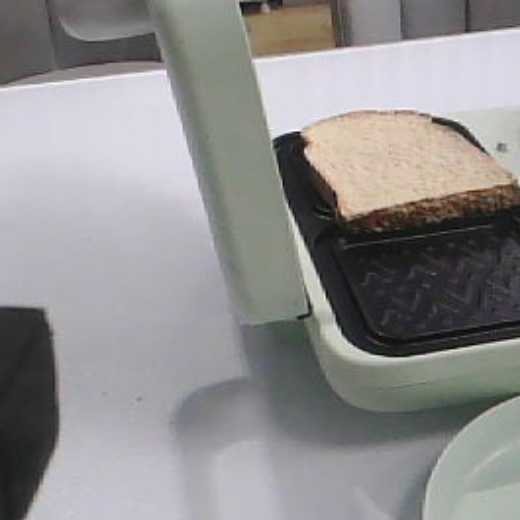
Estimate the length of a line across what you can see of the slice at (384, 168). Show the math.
Physical size ≈ 10.5 cm
Edges: (316, 182), (481, 150)
Size in pixels = √((481 − 316)² + (182 − 150)²) = 168 px
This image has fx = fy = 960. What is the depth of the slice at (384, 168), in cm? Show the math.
Distance from the camera = focal length × physical size ÷ size in pixels = 960 × 10.5 ÷ 168 = 60.0 cm
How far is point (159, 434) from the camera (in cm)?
47.7
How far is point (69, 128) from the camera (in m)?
0.807
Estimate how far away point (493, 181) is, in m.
0.546
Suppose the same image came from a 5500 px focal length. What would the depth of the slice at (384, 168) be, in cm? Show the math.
Distance from the camera = focal length × physical size ÷ size in pixels = 5500 × 10.5 ÷ 168 = 343.8 cm
